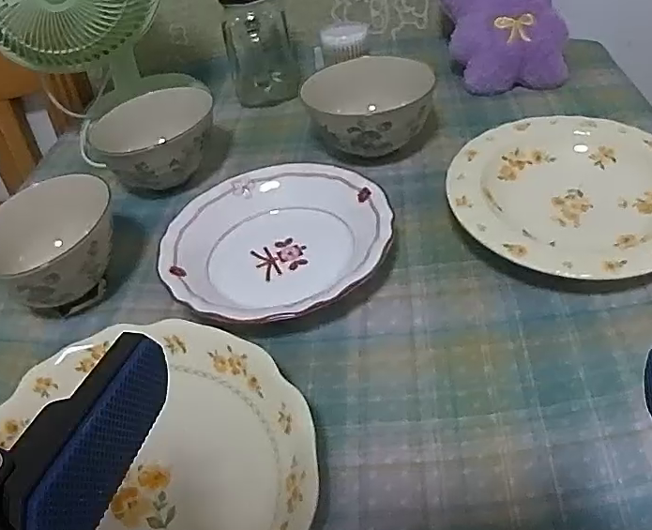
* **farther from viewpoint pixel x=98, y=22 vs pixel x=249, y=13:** Pixel x=249, y=13.
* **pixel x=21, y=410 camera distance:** 32.7 centimetres.
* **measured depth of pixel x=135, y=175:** 49.7 centimetres.
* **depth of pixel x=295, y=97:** 65.7 centimetres.
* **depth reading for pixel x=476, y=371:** 33.6 centimetres.
